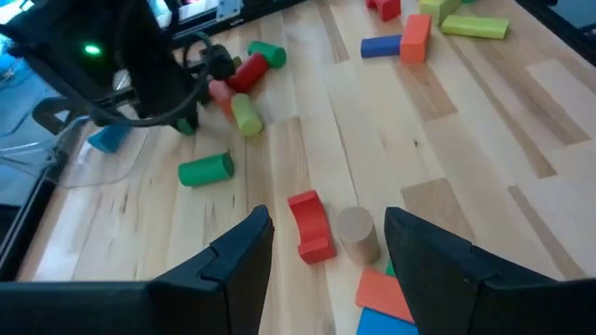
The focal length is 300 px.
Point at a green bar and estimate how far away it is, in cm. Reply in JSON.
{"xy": [468, 26], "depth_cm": 38.0}
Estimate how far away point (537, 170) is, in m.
0.270
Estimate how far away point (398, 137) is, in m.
0.335
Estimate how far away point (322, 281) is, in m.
0.272
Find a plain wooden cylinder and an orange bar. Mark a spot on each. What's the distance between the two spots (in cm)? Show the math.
Plain wooden cylinder: pixel (357, 233), depth ≈ 22.7 cm
Orange bar: pixel (416, 32), depth ≈ 37.8 cm
Difference across the image ≈ 24.5 cm
Depth difference = 37.8 − 22.7 = 15.1 cm
Straight-line distance = √(difference across the image² + depth difference²) = √(24.5² + 15.1²) = 28.8 cm
